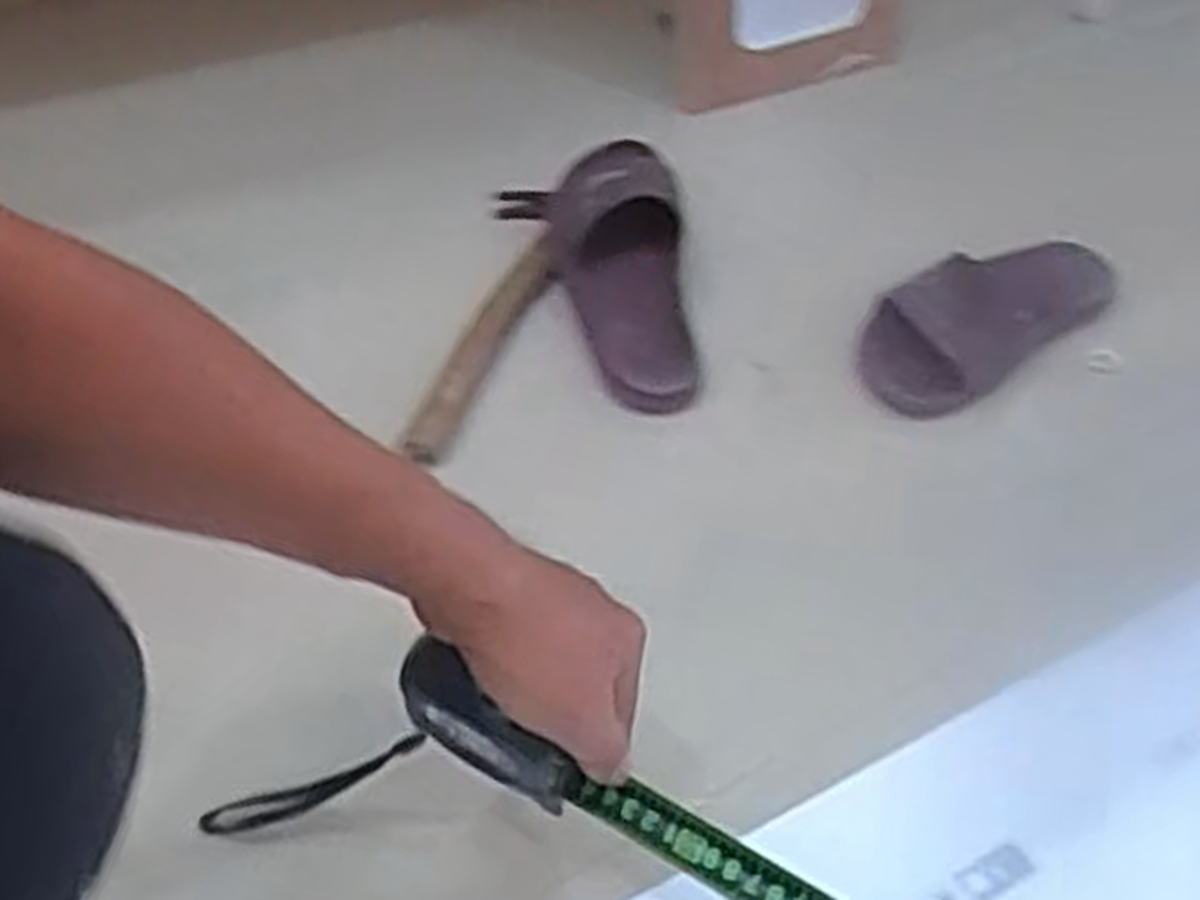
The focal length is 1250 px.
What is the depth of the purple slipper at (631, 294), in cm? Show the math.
Opposite edges: (604, 145), (644, 414)
Physical size parallel to the image plane ≈ 19.6 cm
Size in the image = √((644 − 604)² + (414 − 145)²) = 272 px
Distance from the camera = focal length × physical size / size in the image = 1250 × 19.6 / 272 = 90.1 cm
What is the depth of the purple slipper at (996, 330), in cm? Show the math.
Opposite edges: (865, 389), (1101, 255)
Physical size parallel to the image plane ≈ 19.7 cm
Size in the image = √((1101 − 865)² + (389 − 255)²) = 271 px
Distance from the camera = focal length × physical size / size in the image = 1250 × 19.7 / 271 = 90.9 cm
